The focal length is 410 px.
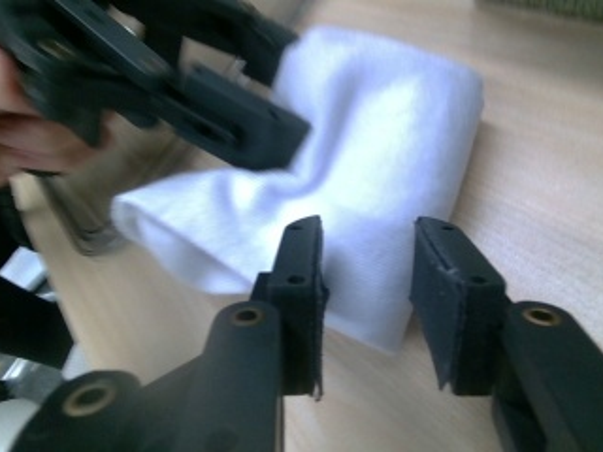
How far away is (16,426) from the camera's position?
0.278 meters

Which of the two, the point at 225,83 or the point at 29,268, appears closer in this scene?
the point at 225,83

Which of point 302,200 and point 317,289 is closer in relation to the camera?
point 317,289

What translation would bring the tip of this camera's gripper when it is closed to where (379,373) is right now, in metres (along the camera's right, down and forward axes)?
(0.007, 0.040, 0.014)

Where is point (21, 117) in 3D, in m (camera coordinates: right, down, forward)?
(-0.105, -0.041, 0.162)

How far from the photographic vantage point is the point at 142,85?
119mm

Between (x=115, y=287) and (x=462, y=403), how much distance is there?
0.548 ft

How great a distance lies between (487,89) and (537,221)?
0.177 feet

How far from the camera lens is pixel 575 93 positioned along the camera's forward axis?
0.409ft

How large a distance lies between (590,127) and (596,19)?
0.134ft

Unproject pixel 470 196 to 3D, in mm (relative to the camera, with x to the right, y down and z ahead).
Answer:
(56, -10, 130)

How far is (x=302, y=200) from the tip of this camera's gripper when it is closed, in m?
0.022

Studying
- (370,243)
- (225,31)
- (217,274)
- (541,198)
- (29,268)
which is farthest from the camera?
(29,268)

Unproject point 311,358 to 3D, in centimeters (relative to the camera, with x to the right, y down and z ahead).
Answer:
(0.2, 2.4, 7.3)

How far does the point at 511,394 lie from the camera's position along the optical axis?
0.213ft

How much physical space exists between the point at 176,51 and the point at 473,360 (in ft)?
0.530

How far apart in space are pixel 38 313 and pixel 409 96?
1.531 ft

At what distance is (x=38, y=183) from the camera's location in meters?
0.282

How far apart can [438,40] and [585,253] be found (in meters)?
0.102

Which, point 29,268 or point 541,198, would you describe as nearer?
point 541,198

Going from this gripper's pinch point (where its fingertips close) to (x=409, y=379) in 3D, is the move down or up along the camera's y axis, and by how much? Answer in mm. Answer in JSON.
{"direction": "down", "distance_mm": 40}

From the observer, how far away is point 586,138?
0.118 m

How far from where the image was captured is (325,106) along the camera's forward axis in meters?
0.112

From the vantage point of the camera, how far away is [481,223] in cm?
12.5

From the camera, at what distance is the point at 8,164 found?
7.28 inches

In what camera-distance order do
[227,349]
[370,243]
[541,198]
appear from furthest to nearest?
1. [541,198]
2. [370,243]
3. [227,349]

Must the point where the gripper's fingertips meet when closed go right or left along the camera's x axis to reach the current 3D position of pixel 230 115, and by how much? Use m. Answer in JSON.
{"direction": "left", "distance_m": 0.038}
